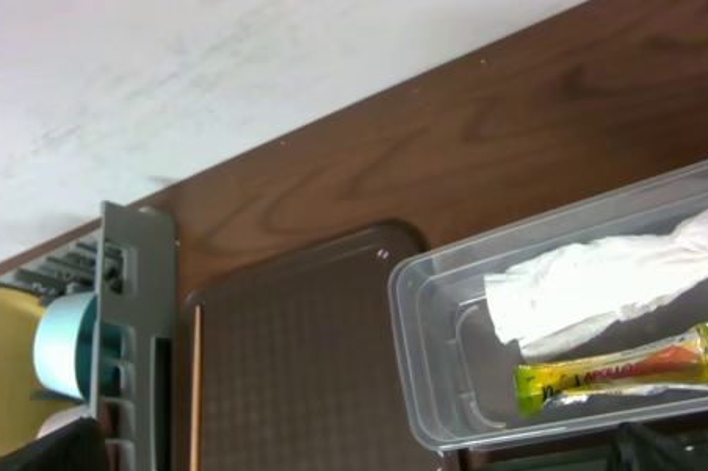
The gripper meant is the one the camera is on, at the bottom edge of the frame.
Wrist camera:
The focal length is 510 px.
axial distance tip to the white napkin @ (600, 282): 25.9 cm.
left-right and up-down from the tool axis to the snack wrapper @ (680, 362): 21.7 cm to the right, 11.7 cm down.
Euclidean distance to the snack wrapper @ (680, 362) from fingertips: 32.5 cm.
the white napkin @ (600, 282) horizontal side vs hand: Right.
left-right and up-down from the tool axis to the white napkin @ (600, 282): 17.7 cm to the right, 8.1 cm down.
